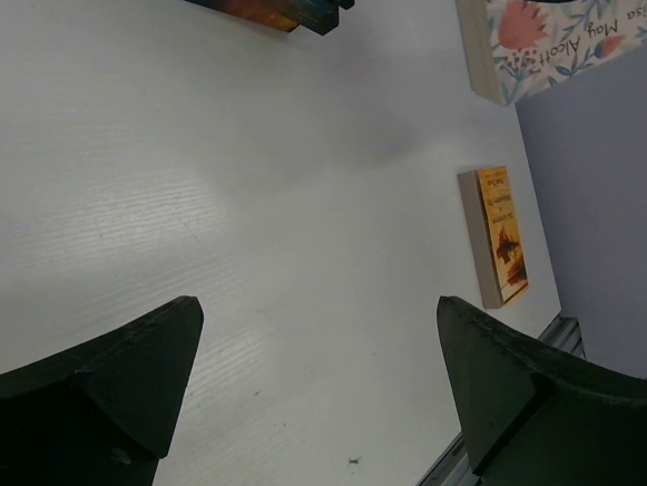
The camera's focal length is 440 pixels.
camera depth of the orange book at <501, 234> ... 0.55 metres
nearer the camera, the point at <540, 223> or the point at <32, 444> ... the point at <32, 444>
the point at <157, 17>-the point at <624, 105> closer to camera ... the point at <157, 17>
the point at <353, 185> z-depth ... 0.41 metres
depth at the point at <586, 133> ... 0.67 metres
